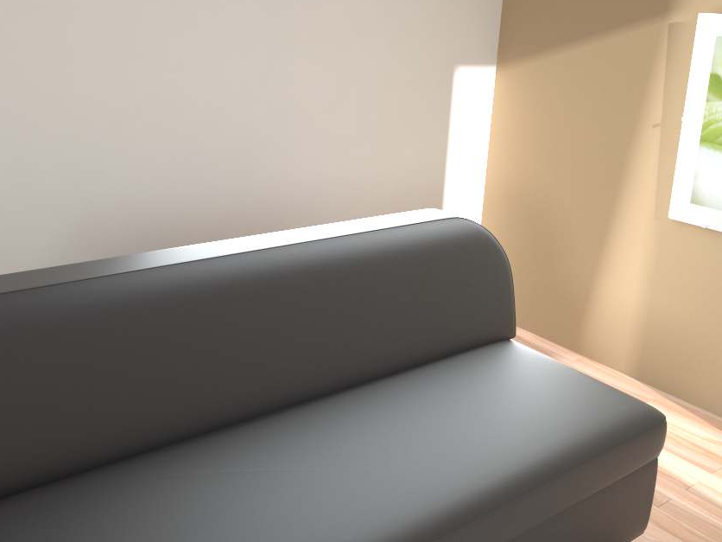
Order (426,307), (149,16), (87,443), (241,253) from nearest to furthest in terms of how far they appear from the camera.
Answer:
(87,443) < (241,253) < (426,307) < (149,16)

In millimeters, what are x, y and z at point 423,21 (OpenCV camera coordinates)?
(283, -1123, 3346)

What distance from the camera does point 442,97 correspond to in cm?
356

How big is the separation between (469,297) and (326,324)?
564 millimetres

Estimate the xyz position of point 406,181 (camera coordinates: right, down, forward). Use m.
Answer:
(0.21, -0.42, 3.57)

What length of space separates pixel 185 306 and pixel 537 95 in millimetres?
2278

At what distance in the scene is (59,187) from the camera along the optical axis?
100 inches

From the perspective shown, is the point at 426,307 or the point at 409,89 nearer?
the point at 426,307

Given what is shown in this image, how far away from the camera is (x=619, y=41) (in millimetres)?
3187

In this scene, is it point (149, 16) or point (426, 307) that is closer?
point (426, 307)

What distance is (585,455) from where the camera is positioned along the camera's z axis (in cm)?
196

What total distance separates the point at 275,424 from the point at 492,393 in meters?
0.63

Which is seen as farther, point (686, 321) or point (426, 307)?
point (686, 321)

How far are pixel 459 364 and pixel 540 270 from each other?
152 centimetres

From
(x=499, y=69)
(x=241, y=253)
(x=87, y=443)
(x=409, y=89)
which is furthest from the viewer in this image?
(x=499, y=69)

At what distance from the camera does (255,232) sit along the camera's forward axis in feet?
10.2

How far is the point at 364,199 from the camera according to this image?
343cm

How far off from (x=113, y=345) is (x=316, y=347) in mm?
559

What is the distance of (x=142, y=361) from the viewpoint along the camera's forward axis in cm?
182

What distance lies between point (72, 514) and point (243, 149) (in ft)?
5.54

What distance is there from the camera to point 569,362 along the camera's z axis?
356 centimetres

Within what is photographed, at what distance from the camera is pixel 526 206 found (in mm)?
3734

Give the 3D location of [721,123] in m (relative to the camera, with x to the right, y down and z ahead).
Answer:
(1.37, -0.56, 2.90)
